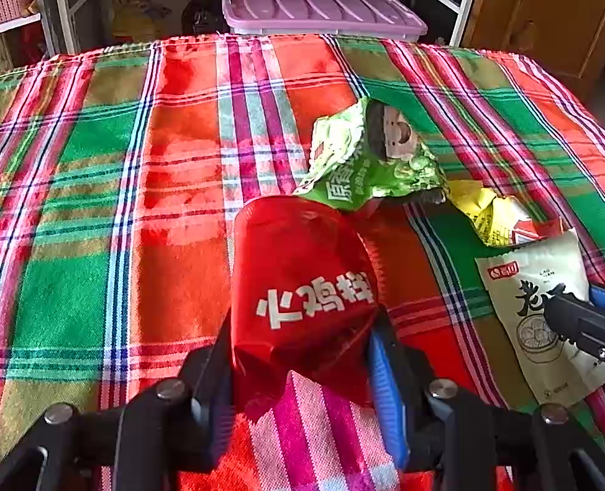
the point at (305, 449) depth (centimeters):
10.9
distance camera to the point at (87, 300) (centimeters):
13.3
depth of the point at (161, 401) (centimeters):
7.2
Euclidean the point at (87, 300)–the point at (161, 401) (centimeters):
8.3
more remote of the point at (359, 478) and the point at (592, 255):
point at (592, 255)
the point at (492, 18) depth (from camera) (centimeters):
91.8
